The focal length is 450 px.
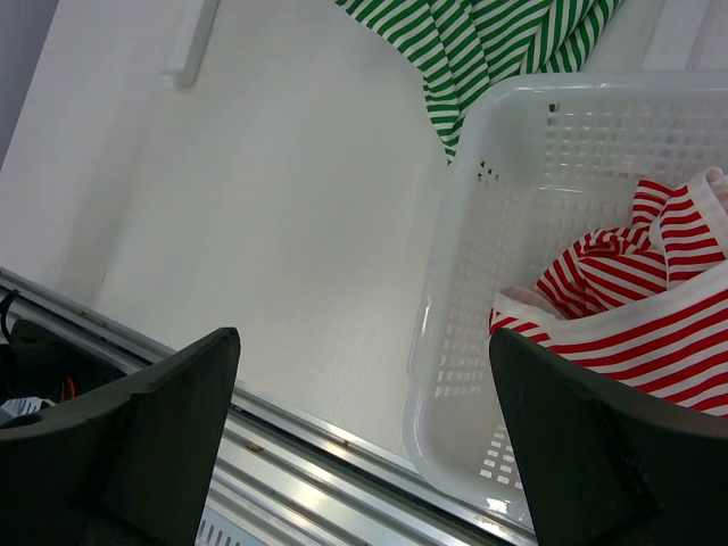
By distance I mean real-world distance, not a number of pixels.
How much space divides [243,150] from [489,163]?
0.965 feet

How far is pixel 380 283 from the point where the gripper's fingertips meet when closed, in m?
0.262

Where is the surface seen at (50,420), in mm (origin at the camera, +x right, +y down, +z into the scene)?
(-53, 24, 73)

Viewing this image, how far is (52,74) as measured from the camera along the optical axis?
64.3cm

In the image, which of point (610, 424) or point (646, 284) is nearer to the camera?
point (610, 424)

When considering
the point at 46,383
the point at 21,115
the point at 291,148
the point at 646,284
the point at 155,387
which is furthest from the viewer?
the point at 21,115

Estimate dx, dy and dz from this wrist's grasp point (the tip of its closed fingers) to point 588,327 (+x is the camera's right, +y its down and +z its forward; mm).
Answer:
(122, 7, 93)

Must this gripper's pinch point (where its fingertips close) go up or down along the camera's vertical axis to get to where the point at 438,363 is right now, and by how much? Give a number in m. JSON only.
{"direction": "down", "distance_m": 0.035}

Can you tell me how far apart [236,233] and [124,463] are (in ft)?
1.374

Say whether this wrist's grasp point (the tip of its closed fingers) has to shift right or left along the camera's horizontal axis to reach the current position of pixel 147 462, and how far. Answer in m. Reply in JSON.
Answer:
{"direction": "left", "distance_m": 0.042}

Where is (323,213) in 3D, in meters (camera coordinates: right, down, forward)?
(-0.045, -0.064, 0.442)

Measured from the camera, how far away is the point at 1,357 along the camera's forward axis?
462mm

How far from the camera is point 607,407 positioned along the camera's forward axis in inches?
3.12

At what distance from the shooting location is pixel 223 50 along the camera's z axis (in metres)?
0.524

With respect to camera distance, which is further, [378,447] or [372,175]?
[372,175]

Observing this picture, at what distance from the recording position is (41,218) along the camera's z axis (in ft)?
1.990

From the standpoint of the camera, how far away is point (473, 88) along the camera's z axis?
342 mm

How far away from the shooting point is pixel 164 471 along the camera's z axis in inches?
3.72

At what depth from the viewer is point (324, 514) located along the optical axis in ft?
1.307

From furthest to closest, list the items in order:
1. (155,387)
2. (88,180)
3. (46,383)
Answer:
(88,180) > (46,383) > (155,387)

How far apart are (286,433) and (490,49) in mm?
384

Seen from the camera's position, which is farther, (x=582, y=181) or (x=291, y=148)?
(x=291, y=148)

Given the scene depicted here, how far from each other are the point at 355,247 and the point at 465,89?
16.7cm

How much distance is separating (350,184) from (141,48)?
37.8 cm

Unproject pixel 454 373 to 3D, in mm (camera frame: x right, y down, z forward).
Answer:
(58, 65, 303)

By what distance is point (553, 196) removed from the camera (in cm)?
36.2

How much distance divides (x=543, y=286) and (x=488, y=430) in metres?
0.117
